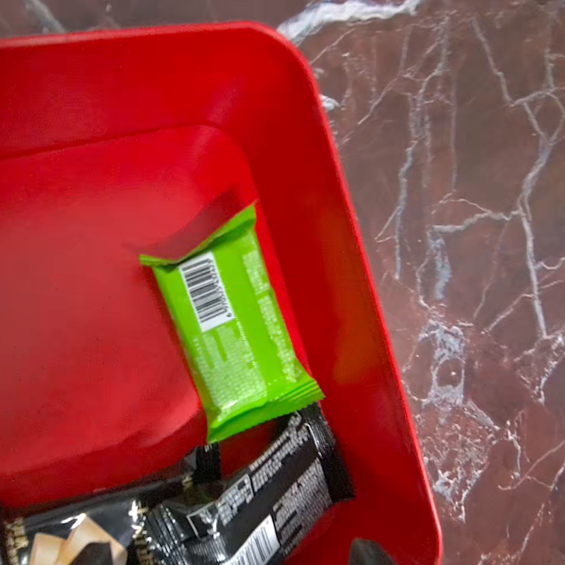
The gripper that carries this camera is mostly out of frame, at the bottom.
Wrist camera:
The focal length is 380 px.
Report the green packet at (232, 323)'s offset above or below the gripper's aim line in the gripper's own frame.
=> Up: 2.5 centimetres.
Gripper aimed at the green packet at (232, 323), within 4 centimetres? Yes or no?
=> Yes.
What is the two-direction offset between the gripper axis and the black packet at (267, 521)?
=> Right: 1.5 centimetres, down: 3.8 centimetres.
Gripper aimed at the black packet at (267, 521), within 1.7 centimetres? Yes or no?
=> No.
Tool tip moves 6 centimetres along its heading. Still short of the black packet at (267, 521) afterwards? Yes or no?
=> No.
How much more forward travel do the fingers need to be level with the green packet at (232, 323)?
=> Approx. 7.6 centimetres.
